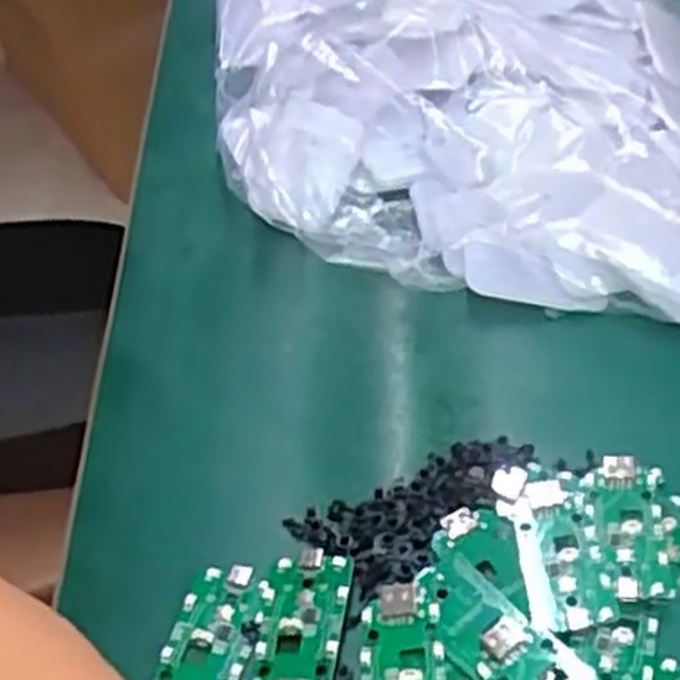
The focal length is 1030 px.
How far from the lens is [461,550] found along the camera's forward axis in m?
0.384

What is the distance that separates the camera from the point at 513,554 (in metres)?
0.382

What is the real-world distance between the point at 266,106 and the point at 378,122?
0.055m

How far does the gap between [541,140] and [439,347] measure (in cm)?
10.8

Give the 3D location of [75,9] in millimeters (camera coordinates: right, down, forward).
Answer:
(-352, -445, 1515)

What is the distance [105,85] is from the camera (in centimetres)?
153.6

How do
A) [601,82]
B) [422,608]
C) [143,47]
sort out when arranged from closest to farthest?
[422,608], [601,82], [143,47]

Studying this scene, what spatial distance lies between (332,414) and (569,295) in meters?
0.123

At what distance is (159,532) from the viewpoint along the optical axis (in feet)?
1.359

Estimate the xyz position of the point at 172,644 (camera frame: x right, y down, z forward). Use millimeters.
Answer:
(-61, 111, 375)

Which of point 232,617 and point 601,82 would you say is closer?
point 232,617

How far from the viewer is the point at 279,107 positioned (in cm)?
53.2

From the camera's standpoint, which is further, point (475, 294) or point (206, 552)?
point (475, 294)

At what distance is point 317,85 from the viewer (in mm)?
545

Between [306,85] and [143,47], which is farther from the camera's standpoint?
[143,47]

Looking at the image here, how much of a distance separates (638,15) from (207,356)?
1.015 feet

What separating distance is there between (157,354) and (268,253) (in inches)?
3.08

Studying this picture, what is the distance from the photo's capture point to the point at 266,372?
473 millimetres

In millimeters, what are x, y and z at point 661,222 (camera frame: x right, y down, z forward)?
(141, -52, 445)

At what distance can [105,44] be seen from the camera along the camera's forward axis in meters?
1.504

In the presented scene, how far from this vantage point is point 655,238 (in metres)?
0.452

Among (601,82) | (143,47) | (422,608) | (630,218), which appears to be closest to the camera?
(422,608)
